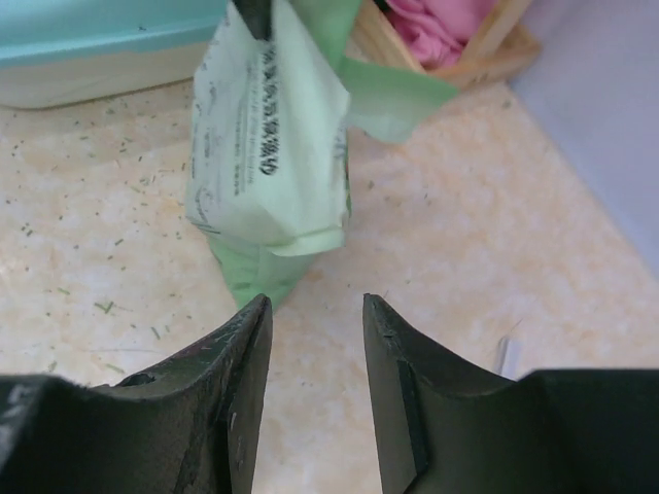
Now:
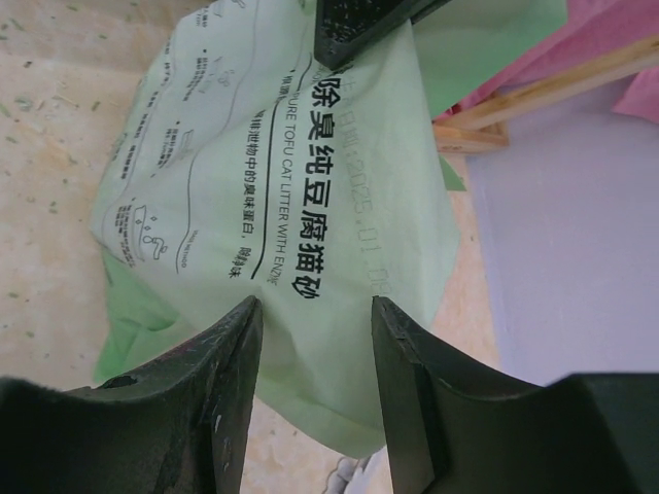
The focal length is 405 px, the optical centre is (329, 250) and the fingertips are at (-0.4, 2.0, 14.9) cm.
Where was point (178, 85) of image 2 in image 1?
[205, 111]
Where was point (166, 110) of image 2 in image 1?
[202, 127]
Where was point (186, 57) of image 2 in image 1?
[203, 93]
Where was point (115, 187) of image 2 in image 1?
[190, 186]
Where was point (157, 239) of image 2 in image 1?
[209, 193]
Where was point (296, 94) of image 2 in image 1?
[255, 67]
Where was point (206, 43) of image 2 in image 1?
[210, 78]
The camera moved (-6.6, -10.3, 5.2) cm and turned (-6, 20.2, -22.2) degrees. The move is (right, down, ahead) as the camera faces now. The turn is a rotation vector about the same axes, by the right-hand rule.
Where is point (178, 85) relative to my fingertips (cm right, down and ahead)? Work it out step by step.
In image 1: (205, 111)
Lens distortion: small
Without the rotation = (205, 111) rotated by (6, -20.2, 22.2) degrees = (106, -44)
Disparity in y = -44 - 85 = -129 px
Pixels from centre = -44 - 250 = -294 px
Depth = (focal length · move down - pixels from centre · move ahead) / disparity = (405 · (-10.3) - (-294) · 5.2) / (-129) = (-4171.5 - (-1528.8)) / (-129) = -2642.7 / (-129) = 20.5 cm
Right of the camera = (x - centre x) · depth / focal length = (178 - 329) · 20.5 / 405 = -7.6 cm
Down from the camera = (y - centre y) · depth / focal length = (85 - 250) · 20.5 / 405 = -8.4 cm
Offset = (right, down, depth) - fingertips = (-7.6, -8.4, 20.5) - (-0.4, 2.0, 14.9) = (-7.2, -10.4, 5.6) cm
Is that point where the fingertips would close? no
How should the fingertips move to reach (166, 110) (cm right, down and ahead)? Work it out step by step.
In image 1: (202, 127)
Lens distortion: small
Without the rotation = (202, 127) rotated by (6, -20.2, 22.2) degrees = (95, -27)
Disparity in y = -27 - 110 = -137 px
Pixels from centre = -27 - 250 = -277 px
Depth = (focal length · move down - pixels from centre · move ahead) / disparity = (405 · (-10.3) - (-277) · 5.2) / (-137) = (-4171.5 - (-1440.4)) / (-137) = -2731.1 / (-137) = 19.9 cm
Right of the camera = (x - centre x) · depth / focal length = (166 - 329) · 19.9 / 405 = -8.0 cm
Down from the camera = (y - centre y) · depth / focal length = (110 - 250) · 19.9 / 405 = -6.9 cm
Offset = (right, down, depth) - fingertips = (-8.0, -6.9, 19.9) - (-0.4, 2.0, 14.9) = (-7.6, -8.9, 5.0) cm
Is that point where the fingertips would close? no
